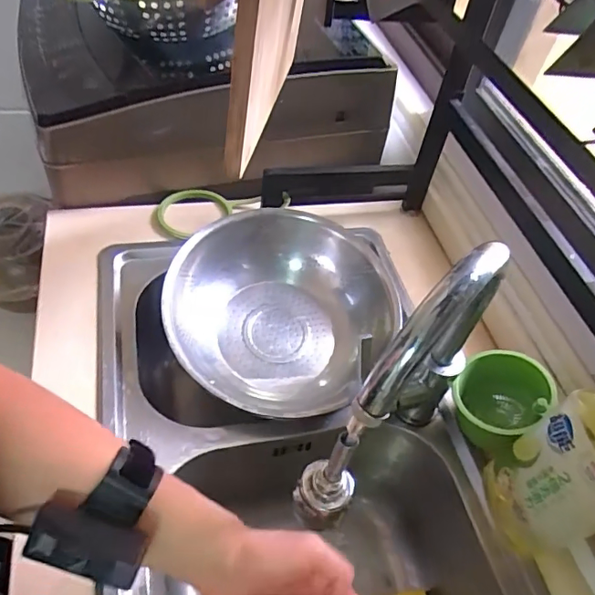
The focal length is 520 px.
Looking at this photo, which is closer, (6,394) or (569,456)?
(6,394)

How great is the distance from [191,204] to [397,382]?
56.6 cm

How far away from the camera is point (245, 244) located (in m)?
0.723

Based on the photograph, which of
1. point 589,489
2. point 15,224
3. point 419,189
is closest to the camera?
point 589,489

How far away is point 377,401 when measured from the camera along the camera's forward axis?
0.337 meters

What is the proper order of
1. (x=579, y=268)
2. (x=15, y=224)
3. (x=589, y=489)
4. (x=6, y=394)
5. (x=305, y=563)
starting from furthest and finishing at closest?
(x=15, y=224), (x=579, y=268), (x=589, y=489), (x=305, y=563), (x=6, y=394)

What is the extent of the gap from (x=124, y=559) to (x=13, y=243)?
1254 millimetres

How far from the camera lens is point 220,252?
0.708 metres

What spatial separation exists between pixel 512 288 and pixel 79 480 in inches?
23.28

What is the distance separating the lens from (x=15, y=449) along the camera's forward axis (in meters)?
0.329

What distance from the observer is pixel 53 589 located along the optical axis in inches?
18.37

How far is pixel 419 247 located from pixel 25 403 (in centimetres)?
73.1

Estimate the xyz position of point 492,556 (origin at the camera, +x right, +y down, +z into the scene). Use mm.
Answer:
(206, 274, 549)

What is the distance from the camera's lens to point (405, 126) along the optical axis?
97.9 cm

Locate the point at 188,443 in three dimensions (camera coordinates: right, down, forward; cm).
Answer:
(-11.9, 16.0, 56.6)

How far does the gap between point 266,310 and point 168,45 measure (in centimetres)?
41.7

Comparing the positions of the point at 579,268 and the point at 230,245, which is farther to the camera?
the point at 230,245

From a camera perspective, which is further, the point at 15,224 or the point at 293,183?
the point at 15,224

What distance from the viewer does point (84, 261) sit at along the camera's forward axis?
74.5 centimetres

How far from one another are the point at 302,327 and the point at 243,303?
91 mm

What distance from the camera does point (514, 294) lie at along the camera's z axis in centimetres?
71.9

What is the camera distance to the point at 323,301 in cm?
73.4

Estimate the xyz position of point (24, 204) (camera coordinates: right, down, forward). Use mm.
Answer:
(-789, -267, 1496)
